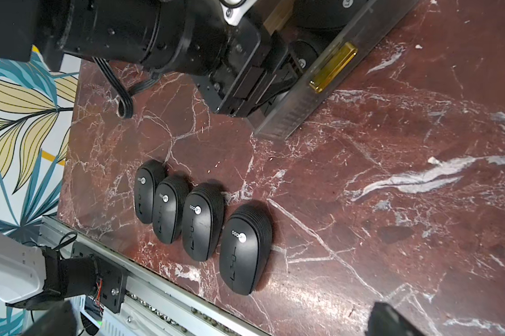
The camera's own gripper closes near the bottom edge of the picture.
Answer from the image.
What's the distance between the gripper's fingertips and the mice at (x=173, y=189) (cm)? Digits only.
34.8
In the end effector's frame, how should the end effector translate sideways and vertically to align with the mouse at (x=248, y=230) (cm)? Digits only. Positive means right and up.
(+3.2, -14.5)
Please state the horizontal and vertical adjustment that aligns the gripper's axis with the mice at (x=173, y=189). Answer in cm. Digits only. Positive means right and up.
(-6.7, -15.9)
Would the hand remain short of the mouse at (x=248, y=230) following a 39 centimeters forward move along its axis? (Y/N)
N.
